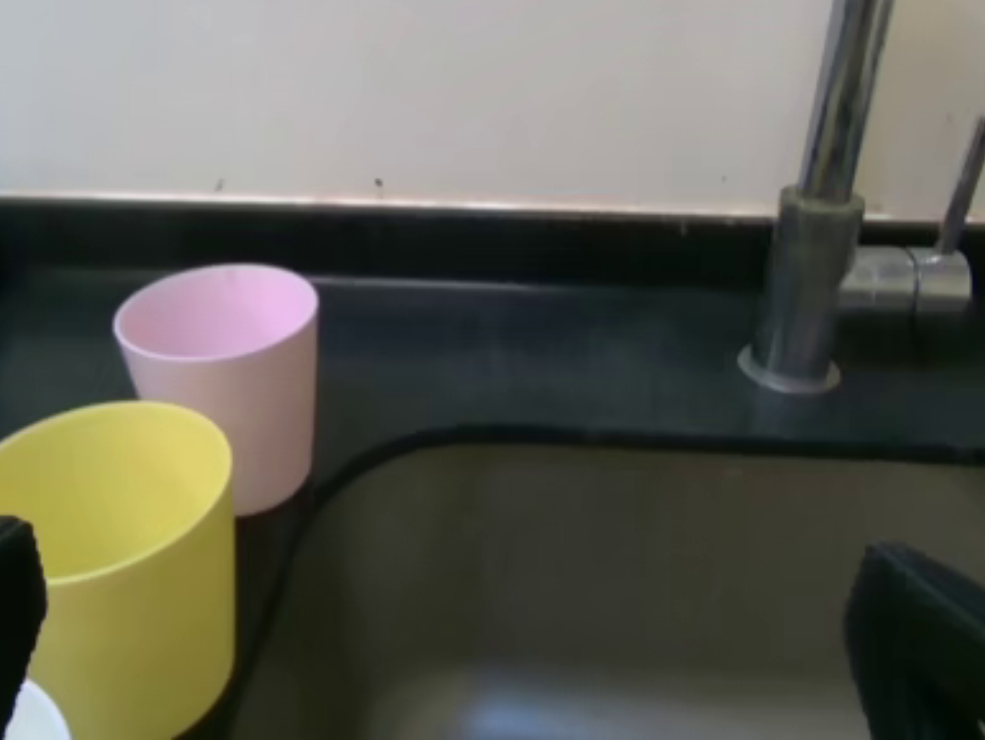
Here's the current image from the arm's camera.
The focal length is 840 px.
[request] Looking from the camera, where would a wedge on the tap stop it from drifting sideways into the pink cup at 215,327, right or left?
A: right
B: left
[reply] B
[request] Panning a tight window horizontally from the yellow cup at 108,473 toward the tap: is that a pan to the left or right?
A: right
B: left
[reply] A
